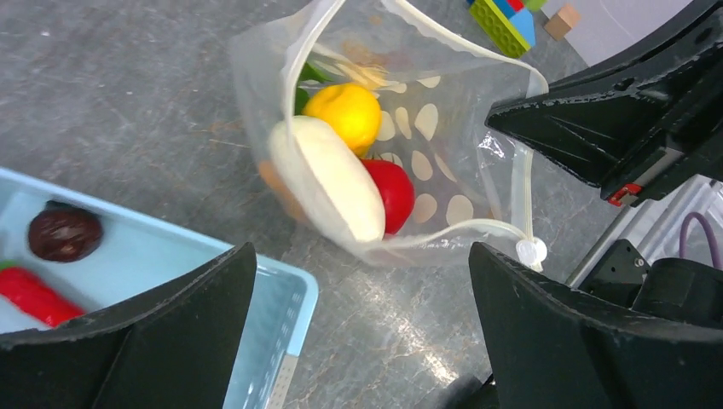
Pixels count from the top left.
Q: Exchanging the red chili seen at (26, 291) with the red apple, does the red apple travel toward the image's left or right side?
A: left
Q: Is the gripper's horizontal pixel coordinate larger or smaller than the red chili seen at (26, 291)'s, when x is measured from the right edge of the camera image?
A: smaller
